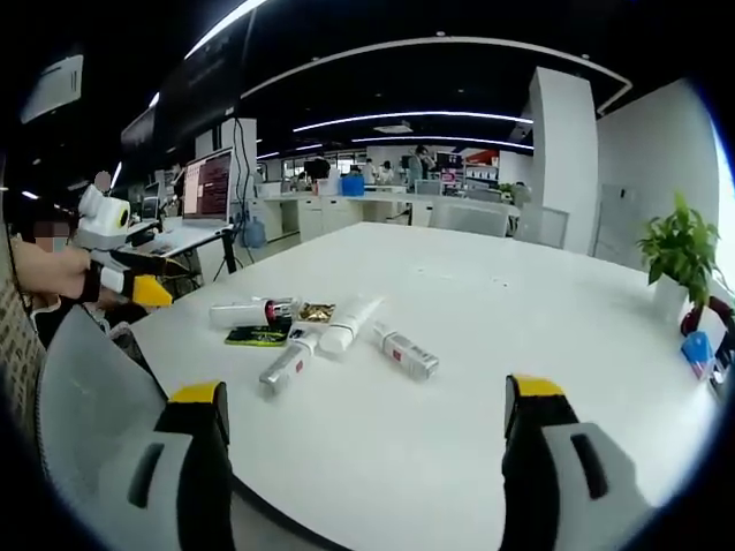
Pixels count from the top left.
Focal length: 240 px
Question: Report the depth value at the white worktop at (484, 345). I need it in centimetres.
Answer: 34 cm

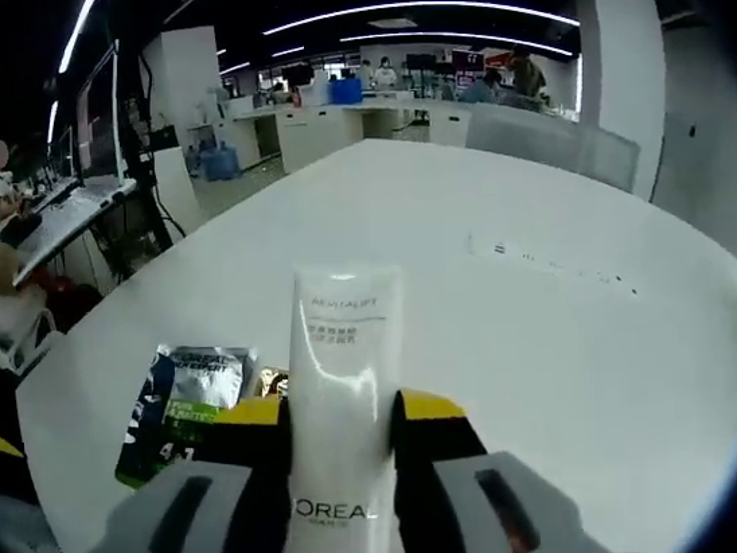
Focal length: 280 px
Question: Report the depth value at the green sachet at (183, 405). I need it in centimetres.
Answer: 18 cm

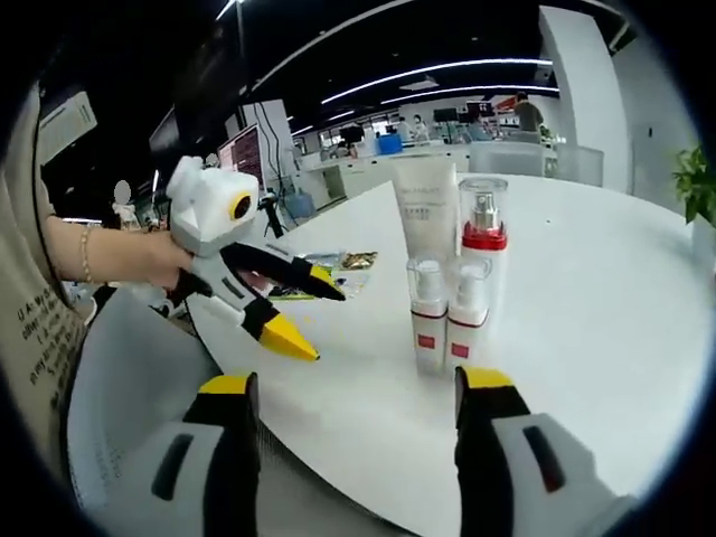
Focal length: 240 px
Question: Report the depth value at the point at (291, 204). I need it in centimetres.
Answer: 365 cm

